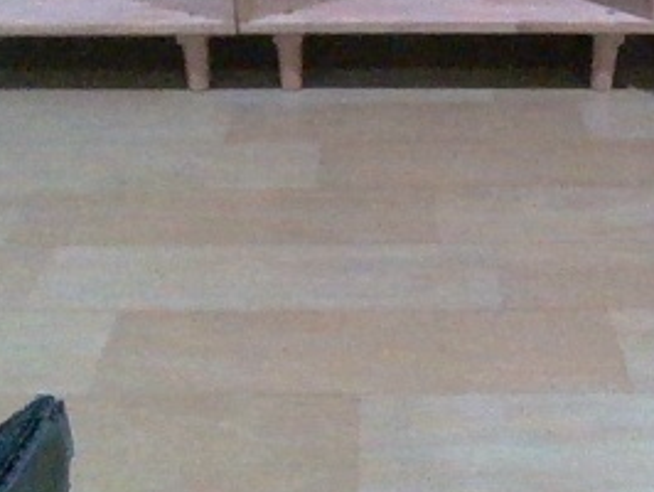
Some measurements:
[INFO] far object pixel (414, 259) vs pixel (301, 448): pixel (414, 259)
[INFO] proximity winner pixel (298, 166) vs pixel (313, 335): pixel (313, 335)
[INFO] depth of pixel (57, 473): 10 cm
